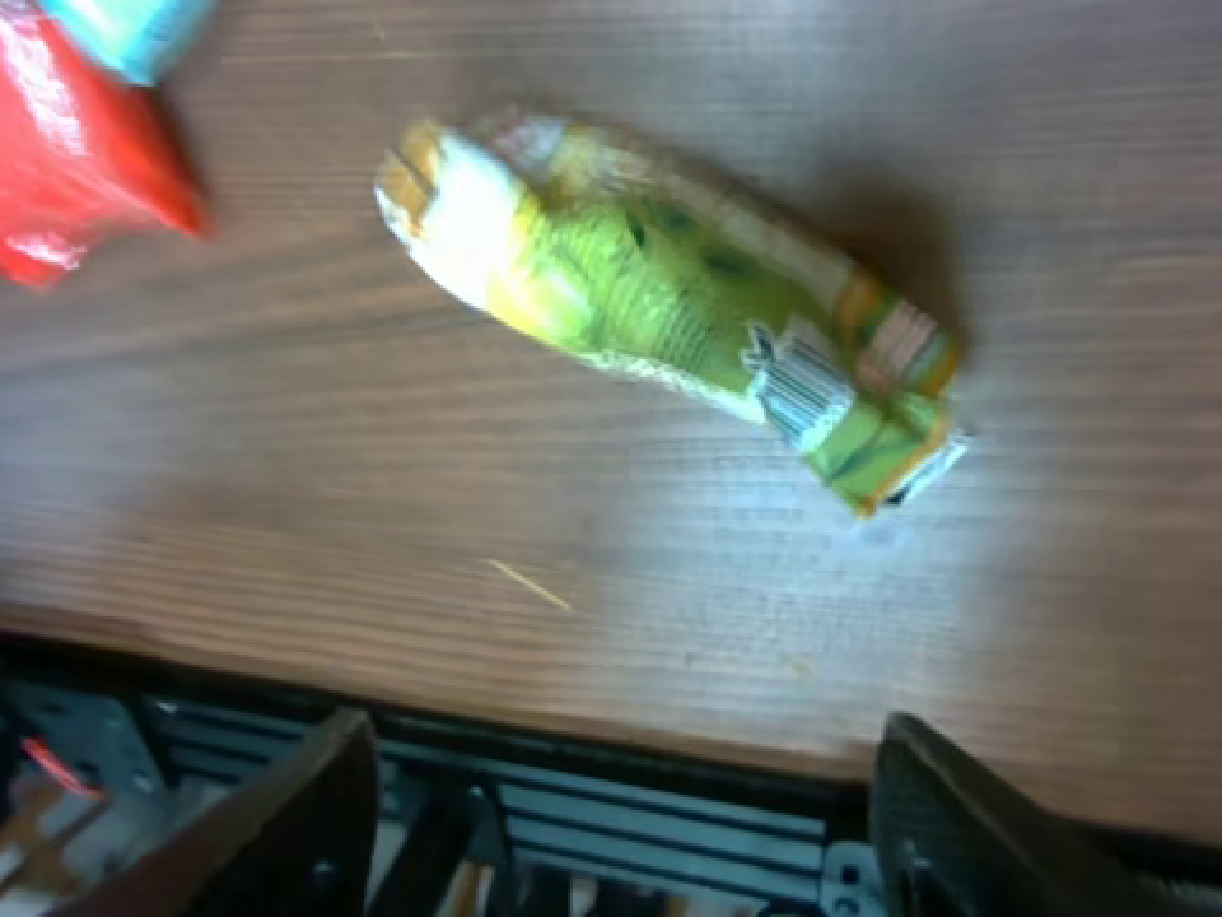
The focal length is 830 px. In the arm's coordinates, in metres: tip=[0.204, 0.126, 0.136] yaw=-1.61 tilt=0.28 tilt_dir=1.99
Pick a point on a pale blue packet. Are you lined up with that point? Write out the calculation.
Pale blue packet: at (156, 36)
Spot straight below the gripper: (736, 395)
Gap right in the picture ≈ -0.162 m
Gap up in the picture ≈ 0.061 m
Picture right, in the arm's axes = (cos(yaw), sin(yaw)) = (cos(-1.61), sin(-1.61)) = (-0.039, -0.999)
Picture up, in the arm's axes = (-sin(yaw), cos(yaw)) = (0.999, -0.039)
Move = gap right * picture right + gap up * picture up = -0.162 * (-0.039, -0.999) + 0.061 * (0.999, -0.039) = (0.067, 0.159) m
Goal = tip + move = (0.204, 0.126) + (0.067, 0.159) = (0.271, 0.285) m
Length of the move = sqrt(0.067^2 + 0.159^2) = 0.173 m
Lined up (within 0.02 m)? 0.173 >= 0.02, so no
